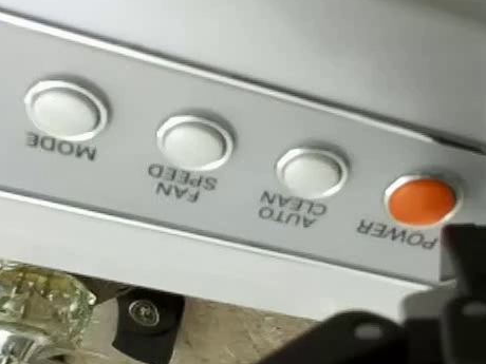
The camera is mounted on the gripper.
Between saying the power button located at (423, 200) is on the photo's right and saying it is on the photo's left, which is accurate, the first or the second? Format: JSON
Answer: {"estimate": "the first"}
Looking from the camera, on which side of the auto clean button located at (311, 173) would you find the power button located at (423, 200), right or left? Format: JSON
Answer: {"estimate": "right"}
